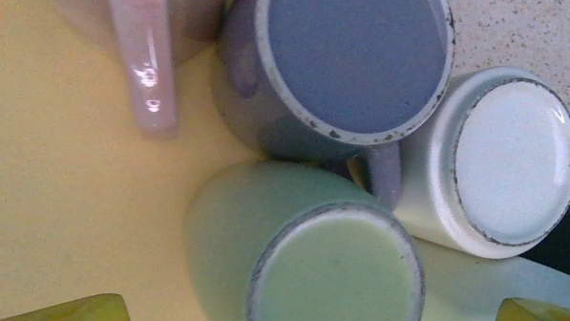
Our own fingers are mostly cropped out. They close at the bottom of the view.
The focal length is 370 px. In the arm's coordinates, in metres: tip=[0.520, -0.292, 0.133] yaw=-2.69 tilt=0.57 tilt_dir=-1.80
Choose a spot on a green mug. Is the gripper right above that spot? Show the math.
Green mug: at (306, 270)
Where the gripper would land: (298, 304)
Gap right in the picture: about 0.002 m
Gap up in the picture: about 0.009 m
Picture right, in the arm's axes = (cos(yaw), sin(yaw)) = (cos(-2.69), sin(-2.69)) = (-0.900, -0.436)
Picture up, in the arm's axes = (-sin(yaw), cos(yaw)) = (0.436, -0.900)
Move = gap right * picture right + gap up * picture up = 0.002 * (-0.900, -0.436) + 0.009 * (0.436, -0.900) = (0.002, -0.009) m
Target = tip + move = (0.520, -0.292) + (0.002, -0.009) = (0.522, -0.301) m
Distance to move = sqrt(0.002^2 + (-0.009)^2) = 0.009 m
Lined up (within 0.02 m)? 0.009 < 0.02, so yes
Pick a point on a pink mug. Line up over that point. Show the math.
Pink mug: at (149, 6)
Where the gripper would land: (298, 304)
Gap right in the picture: about -0.038 m
Gap up in the picture: about 0.083 m
Picture right, in the arm's axes = (cos(yaw), sin(yaw)) = (cos(-2.69), sin(-2.69)) = (-0.900, -0.436)
Picture up, in the arm's axes = (-sin(yaw), cos(yaw)) = (0.436, -0.900)
Move = gap right * picture right + gap up * picture up = -0.038 * (-0.900, -0.436) + 0.083 * (0.436, -0.900) = (0.070, -0.058) m
Target = tip + move = (0.520, -0.292) + (0.070, -0.058) = (0.590, -0.350) m
Distance to move = sqrt(0.070^2 + (-0.058)^2) = 0.091 m
Lined up before moving (within 0.02 m)? 0.091 >= 0.02, so no
